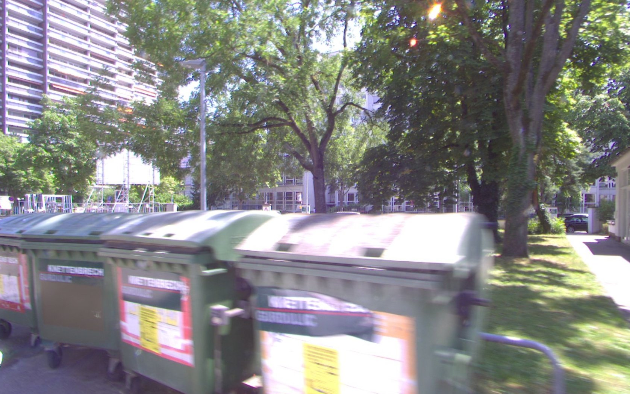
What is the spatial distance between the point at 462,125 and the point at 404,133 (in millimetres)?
3714

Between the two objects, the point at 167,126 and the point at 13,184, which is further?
the point at 13,184

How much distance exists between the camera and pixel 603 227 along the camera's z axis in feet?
85.9

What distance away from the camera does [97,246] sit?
322cm

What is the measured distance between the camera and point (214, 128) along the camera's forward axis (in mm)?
11743

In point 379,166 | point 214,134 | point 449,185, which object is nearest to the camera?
point 214,134

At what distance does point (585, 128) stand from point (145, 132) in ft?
102

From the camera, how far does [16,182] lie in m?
50.3

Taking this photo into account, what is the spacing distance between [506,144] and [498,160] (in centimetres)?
63

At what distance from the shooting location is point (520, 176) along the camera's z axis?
9.32 metres

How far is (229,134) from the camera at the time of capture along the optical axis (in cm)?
1574

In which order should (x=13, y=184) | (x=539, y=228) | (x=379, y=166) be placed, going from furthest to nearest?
(x=13, y=184) → (x=539, y=228) → (x=379, y=166)

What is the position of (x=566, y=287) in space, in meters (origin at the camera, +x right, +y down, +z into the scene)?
(4.54, 1.56, 6.46)

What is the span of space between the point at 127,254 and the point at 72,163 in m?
38.2

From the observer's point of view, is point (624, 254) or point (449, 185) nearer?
point (624, 254)

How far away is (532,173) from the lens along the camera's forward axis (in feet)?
30.4

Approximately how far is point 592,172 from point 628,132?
3.41 metres

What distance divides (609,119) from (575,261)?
25107 millimetres

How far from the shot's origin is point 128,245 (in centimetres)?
278

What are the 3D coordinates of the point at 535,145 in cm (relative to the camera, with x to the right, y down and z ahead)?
(561, -125, 921)

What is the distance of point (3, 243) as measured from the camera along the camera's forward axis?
4.07 meters

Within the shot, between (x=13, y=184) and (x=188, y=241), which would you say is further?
(x=13, y=184)

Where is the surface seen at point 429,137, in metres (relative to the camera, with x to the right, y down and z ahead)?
(5.28, -2.64, 16.91)
